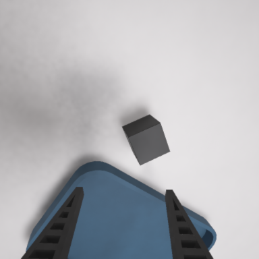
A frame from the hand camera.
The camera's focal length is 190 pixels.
Operator: What's the additional depth of the tray at <119, 217> compared with the point at <95, 173>? No need to be exact. Tell me briefly.
Robot: Just about 4cm.
Operator: What's the additional depth of the point at <11, 196> compared with the point at <101, 10>? No need to be exact. Tell me briefly.
Robot: Just about 3cm.
Operator: What's the additional depth of the point at <91, 185> compared with the point at <63, 91>? No need to be exact. Tell me briefly.
Robot: Just about 3cm.
Operator: what is distance between the point at <157, 35> and the point at <95, 173>
No need to be exact. Answer in a sentence.
Robot: My estimate is 14cm.
Operator: Give me the range from the camera to the cube at <146, 139>. No need to be exact. Tell me briefly.
Robot: Maybe 17cm.
